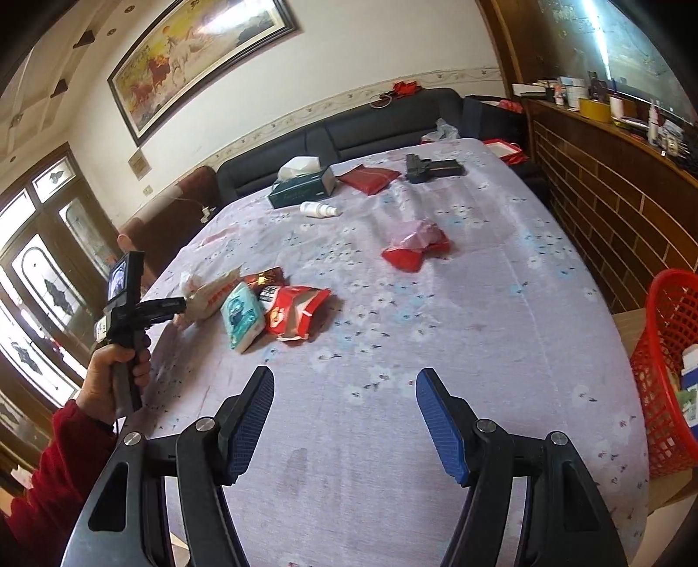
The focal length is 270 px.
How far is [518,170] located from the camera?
814 millimetres

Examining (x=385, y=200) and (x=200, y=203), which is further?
(x=200, y=203)

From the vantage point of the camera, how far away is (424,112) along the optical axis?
1.17 m

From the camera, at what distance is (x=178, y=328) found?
395 millimetres

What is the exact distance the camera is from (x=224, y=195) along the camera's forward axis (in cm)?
176.4

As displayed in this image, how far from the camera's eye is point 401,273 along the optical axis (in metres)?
0.30

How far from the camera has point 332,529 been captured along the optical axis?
137mm

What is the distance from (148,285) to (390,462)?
6.434 feet

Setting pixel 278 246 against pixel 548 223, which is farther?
pixel 278 246

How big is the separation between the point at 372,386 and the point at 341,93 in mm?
1822

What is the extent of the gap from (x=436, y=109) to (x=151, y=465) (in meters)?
1.66

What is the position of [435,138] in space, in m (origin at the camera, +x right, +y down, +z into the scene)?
(0.469, -0.835, 1.137)

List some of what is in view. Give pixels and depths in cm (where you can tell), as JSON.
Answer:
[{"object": "teal packet", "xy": [242, 316], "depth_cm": 29.3}, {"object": "red mesh basket", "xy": [667, 384]}, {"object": "red snack bag", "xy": [292, 312], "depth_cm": 28.3}, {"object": "red-pink wrapper", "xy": [414, 244], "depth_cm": 28.7}]

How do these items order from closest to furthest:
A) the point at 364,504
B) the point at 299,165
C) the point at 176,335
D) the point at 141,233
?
the point at 364,504 < the point at 176,335 < the point at 299,165 < the point at 141,233

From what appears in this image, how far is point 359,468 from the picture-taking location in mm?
169

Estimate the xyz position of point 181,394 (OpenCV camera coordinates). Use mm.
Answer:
(-208, 119, 281)

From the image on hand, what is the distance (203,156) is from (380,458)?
8.109 feet

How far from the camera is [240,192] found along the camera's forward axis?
1723 mm
